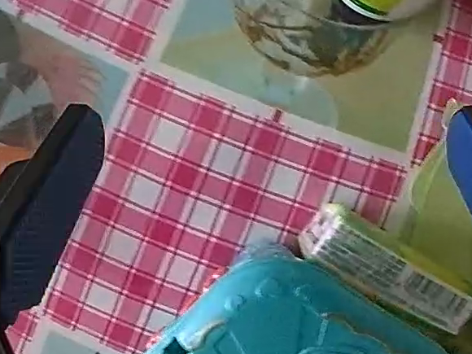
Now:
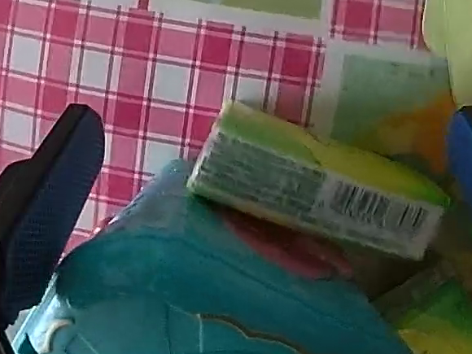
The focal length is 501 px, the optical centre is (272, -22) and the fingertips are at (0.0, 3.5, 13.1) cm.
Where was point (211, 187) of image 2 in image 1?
[325, 261]
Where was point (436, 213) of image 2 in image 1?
out of view
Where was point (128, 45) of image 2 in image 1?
[257, 146]
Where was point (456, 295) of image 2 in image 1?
out of view
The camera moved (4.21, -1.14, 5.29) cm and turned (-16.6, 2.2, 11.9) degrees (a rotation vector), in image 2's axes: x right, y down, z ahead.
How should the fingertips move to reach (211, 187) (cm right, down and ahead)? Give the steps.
In image 1: (325, 261)
Lens distortion: too large to triangulate
Depth by eye ≈ 11.1 cm
Right of the camera ≈ -1.4 cm
Down from the camera ≈ 5.0 cm
Offset = (right, down, depth) − fingertips = (-1.4, 5.0, 11.1) − (0.0, 3.5, 13.1) = (-1.4, 1.5, -2.0) cm
Would closing now pinch that exact spot? yes
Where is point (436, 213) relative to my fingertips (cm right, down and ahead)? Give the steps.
In image 1: out of view, so can't triangulate
Depth by eye ≈ 11.3 cm
Right of the camera ≈ 4.2 cm
Down from the camera ≈ 6.0 cm
Offset = (right, down, depth) − fingertips = (4.2, 6.0, 11.3) − (0.0, 3.5, 13.1) = (4.2, 2.5, -1.8) cm
Would closing now pinch that exact spot? no
